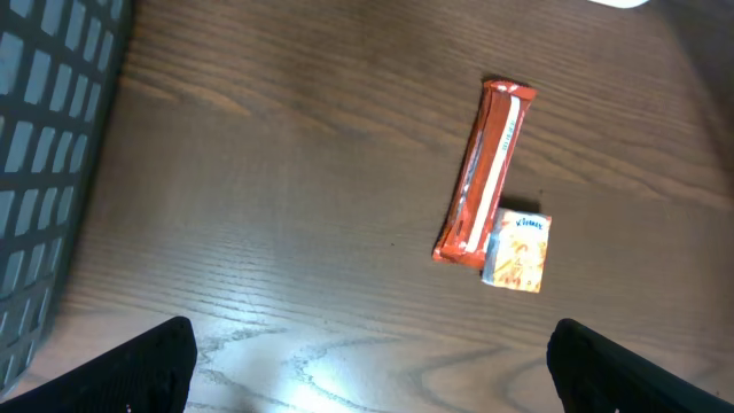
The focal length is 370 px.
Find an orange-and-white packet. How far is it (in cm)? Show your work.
Pixel: (508, 96)
Endpoints: (457, 262), (512, 81)
Apparent span = √((512 − 457)² + (262 − 81)²) = 189 px
Physical span ≈ 17.9 cm
Distance = focal length × physical span / apparent span = 370 × 17.9 / 189 = 35.0 cm
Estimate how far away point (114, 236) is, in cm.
30.5
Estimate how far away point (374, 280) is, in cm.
35.1
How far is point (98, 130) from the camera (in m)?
0.292
